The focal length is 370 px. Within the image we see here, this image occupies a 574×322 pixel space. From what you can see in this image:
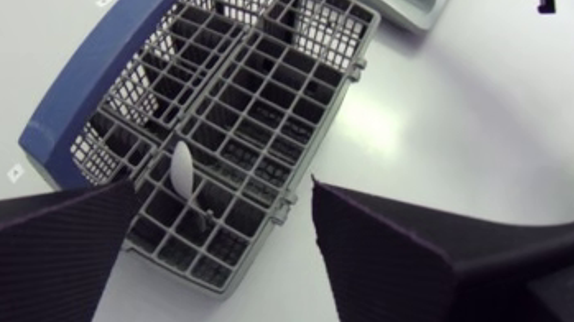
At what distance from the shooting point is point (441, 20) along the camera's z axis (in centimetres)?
41.9

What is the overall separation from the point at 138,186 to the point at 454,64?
0.364 meters

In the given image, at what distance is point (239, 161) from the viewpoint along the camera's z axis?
204mm

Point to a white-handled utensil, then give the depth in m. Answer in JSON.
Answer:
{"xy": [181, 170], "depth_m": 0.178}

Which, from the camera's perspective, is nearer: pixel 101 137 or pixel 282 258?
pixel 101 137

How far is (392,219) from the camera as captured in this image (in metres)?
0.070

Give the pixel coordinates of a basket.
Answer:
[255,87]

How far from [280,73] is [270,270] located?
0.160 meters

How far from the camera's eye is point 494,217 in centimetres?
32.9

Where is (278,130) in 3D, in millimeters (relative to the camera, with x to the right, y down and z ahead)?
(-5, -17, 207)

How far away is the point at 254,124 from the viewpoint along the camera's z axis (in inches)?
8.28

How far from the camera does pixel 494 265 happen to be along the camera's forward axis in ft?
0.148

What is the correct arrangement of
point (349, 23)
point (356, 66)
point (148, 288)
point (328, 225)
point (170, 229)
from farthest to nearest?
1. point (148, 288)
2. point (349, 23)
3. point (356, 66)
4. point (170, 229)
5. point (328, 225)

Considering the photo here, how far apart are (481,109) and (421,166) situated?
4.34 inches

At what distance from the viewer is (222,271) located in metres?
0.182

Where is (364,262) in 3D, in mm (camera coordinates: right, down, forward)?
(17, 22, 78)

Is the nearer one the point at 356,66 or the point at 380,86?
the point at 356,66

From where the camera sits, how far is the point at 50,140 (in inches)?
3.98

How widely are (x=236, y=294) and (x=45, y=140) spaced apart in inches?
8.66
